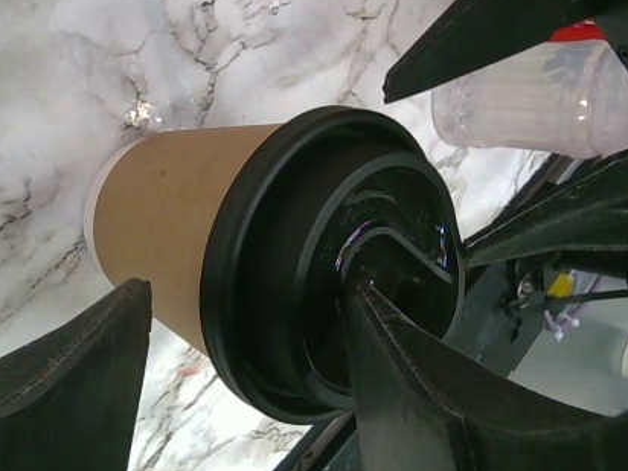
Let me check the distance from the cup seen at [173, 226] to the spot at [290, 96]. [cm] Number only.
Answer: 13.6
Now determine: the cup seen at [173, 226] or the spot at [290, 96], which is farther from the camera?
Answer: spot at [290, 96]
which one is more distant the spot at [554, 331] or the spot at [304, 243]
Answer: spot at [554, 331]
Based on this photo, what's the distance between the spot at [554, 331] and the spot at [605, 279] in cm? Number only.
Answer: 8.3
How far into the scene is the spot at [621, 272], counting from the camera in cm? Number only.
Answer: 51.6
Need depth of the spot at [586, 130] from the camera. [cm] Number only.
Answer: 31.9
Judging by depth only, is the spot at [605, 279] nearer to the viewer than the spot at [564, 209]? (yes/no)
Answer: no
